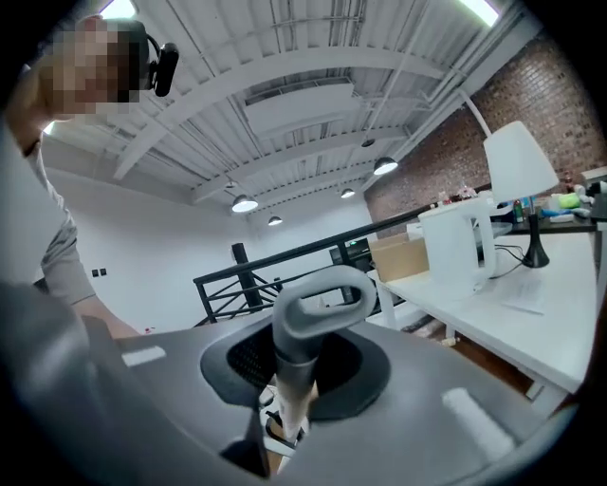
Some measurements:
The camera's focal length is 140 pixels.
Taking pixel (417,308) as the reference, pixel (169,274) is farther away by 0.95 m.
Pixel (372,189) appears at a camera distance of 5.68 m.
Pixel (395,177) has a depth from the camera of 3.95 m.
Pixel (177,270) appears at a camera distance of 2.22 m.
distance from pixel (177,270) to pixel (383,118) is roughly 5.29 m
